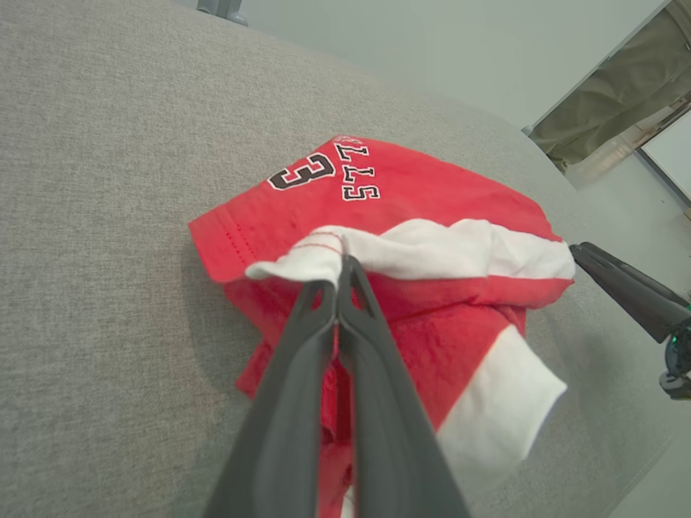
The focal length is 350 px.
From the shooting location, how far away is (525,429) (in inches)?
4.09

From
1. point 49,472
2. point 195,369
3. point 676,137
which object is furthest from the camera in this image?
point 676,137

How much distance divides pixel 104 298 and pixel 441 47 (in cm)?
86.8

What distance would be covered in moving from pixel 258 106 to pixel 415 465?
24.6cm

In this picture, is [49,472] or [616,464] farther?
[616,464]

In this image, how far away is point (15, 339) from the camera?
11.3 centimetres

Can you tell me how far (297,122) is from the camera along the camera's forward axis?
25.6cm

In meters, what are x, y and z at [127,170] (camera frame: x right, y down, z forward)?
(-0.108, -0.044, 0.165)

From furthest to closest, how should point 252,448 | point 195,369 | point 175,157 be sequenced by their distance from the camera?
1. point 175,157
2. point 195,369
3. point 252,448

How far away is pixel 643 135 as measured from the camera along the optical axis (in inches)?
127.80

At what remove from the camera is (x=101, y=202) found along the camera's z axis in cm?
15.0

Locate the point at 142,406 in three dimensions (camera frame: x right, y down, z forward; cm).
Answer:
(-7.4, 5.4, 12.5)

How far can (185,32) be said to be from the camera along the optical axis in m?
0.256

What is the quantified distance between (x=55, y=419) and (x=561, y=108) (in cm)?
144.4

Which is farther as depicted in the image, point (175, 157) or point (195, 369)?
point (175, 157)

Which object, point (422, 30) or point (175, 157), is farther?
point (422, 30)

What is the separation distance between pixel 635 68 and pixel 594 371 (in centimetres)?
125.5

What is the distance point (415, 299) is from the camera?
121mm

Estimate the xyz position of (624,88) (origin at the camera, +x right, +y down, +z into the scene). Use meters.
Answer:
(0.898, -0.551, 1.132)

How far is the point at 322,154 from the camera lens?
176 millimetres

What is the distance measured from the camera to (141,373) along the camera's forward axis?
0.129 meters

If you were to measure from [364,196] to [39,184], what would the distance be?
14.6 centimetres

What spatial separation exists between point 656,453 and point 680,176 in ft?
13.148
